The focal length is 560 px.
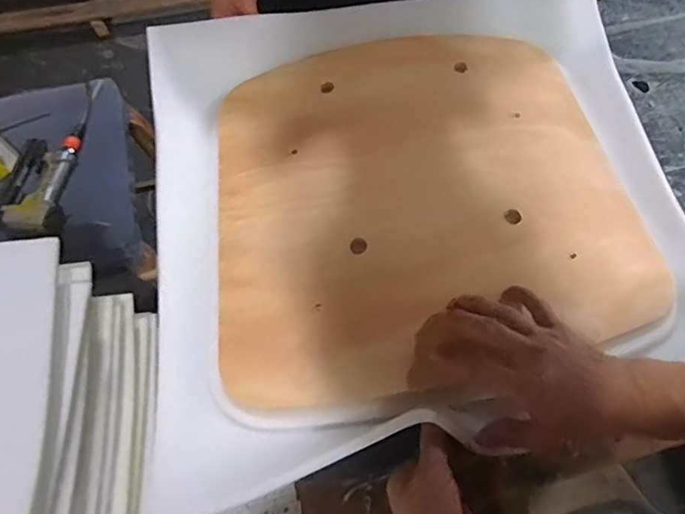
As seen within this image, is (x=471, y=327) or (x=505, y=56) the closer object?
(x=471, y=327)

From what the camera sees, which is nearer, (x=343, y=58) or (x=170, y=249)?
(x=170, y=249)

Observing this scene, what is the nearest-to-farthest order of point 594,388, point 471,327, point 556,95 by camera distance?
point 594,388 < point 471,327 < point 556,95

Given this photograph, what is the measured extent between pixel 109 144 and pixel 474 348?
3.340 ft

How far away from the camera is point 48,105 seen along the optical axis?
1.259 metres

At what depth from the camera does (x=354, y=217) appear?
23.29 inches

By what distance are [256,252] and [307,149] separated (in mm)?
140

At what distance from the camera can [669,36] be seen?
115.8 centimetres

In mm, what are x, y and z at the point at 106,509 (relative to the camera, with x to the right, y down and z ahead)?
(-338, 369, 898)

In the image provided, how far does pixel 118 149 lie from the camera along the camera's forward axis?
1.253m

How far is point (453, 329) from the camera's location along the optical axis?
20.25 inches

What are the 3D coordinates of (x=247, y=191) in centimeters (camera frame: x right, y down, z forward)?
(-9.9, -7.2, 61.8)

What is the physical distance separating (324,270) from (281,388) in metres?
0.121

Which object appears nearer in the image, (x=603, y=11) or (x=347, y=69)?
(x=347, y=69)

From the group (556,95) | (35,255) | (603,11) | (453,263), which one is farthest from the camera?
(603,11)

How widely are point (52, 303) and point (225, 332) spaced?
0.372 m

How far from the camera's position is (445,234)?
574 mm

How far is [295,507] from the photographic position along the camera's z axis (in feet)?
1.964

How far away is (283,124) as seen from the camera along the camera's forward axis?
0.660m

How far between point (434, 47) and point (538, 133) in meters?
0.174

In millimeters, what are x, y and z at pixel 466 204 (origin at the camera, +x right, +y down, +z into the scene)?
(136, -57, 587)

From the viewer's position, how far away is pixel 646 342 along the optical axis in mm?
522

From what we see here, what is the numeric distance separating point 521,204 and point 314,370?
27.8 cm
